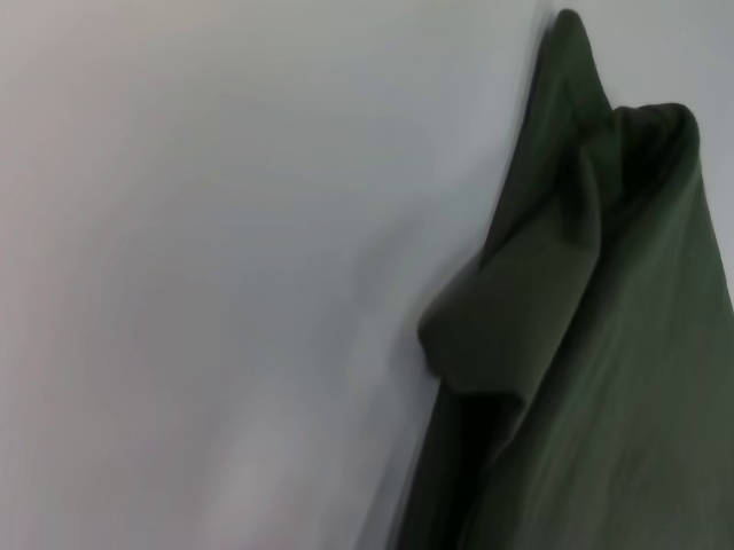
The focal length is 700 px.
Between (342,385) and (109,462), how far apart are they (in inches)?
2.46

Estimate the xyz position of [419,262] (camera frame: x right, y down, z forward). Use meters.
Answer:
(0.017, -0.005, 0.196)

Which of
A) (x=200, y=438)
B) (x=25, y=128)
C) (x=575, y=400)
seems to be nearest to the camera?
(x=25, y=128)

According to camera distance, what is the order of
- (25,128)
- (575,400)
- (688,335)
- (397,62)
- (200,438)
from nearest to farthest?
(25,128) < (200,438) < (397,62) < (575,400) < (688,335)

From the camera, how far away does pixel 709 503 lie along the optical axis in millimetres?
392

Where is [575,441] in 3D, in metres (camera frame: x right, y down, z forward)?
(0.073, 0.055, 0.237)

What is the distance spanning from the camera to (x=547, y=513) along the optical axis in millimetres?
231

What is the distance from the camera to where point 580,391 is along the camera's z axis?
216 mm

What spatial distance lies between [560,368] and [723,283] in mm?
166

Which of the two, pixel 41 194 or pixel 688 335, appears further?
pixel 688 335

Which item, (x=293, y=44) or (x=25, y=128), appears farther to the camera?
(x=293, y=44)

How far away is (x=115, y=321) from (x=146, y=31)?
0.053 meters

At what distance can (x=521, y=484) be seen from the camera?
0.194 meters

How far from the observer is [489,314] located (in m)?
0.194

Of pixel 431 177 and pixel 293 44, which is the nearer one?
pixel 293 44

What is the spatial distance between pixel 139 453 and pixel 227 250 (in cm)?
4.3

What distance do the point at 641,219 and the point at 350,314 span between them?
0.122 meters

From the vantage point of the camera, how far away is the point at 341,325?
17.2cm

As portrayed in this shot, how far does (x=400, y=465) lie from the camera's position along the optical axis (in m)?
0.194

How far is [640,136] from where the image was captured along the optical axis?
0.259 m

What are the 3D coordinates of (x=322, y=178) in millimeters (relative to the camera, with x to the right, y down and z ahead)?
(-9, -24, 165)

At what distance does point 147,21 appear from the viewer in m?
0.128
